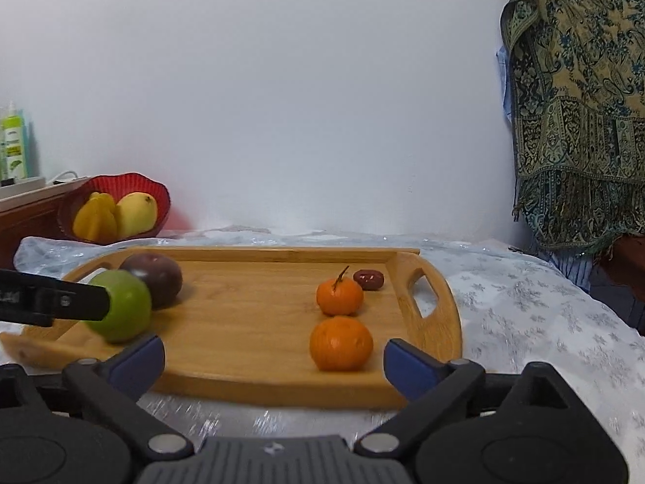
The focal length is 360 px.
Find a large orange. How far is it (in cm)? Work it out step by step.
Pixel: (340, 341)
Edge pixels: (310, 343), (373, 343)
Size in the image = 373 - 310 = 63 px
Physical size ≈ 4.0 cm
Distance = focal length × physical size / size in the image = 360 × 4.0 / 63 = 22.9 cm
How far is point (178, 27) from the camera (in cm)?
64.4
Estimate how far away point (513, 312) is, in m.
0.30
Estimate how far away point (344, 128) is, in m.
0.67
